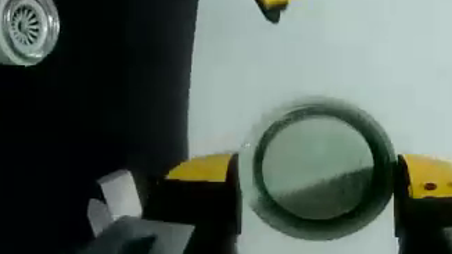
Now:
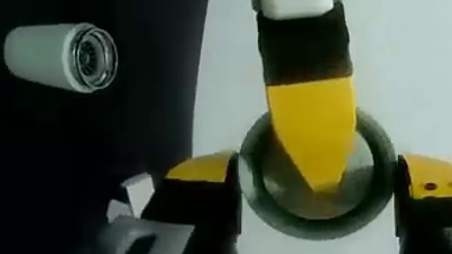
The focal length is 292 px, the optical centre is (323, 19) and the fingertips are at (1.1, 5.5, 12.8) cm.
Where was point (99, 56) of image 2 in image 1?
[41, 23]
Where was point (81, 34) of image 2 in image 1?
out of view
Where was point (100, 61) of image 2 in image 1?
[42, 29]
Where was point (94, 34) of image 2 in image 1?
out of view
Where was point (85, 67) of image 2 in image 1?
[25, 36]
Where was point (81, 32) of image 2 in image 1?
out of view
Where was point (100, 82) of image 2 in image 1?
[41, 52]
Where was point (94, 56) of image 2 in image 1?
[38, 24]
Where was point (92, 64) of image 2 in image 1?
[35, 34]
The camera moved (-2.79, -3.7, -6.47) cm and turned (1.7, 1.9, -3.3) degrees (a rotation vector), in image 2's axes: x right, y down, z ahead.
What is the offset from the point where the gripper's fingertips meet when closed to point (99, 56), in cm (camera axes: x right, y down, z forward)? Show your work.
In image 1: (41, 23)
Lens distortion: too large to triangulate
Estimated depth ≈ 20.0 cm
Right of the camera ≈ -19.7 cm
Down from the camera ≈ 3.2 cm
Offset = (right, down, depth) − fingertips = (-19.7, 3.2, 20.0) − (1.1, 5.5, 12.8) = (-20.8, -2.3, 7.2) cm
If I closed now, would that point be between the fingertips? no
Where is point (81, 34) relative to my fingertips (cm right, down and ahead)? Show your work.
In image 1: out of view, so can't triangulate
Estimated depth ≈ 18.1 cm
Right of the camera ≈ -20.2 cm
Down from the camera ≈ 1.2 cm
Offset = (right, down, depth) − fingertips = (-20.2, 1.2, 18.1) − (1.1, 5.5, 12.8) = (-21.3, -4.3, 5.3) cm
If I closed now, would that point be between the fingertips? no
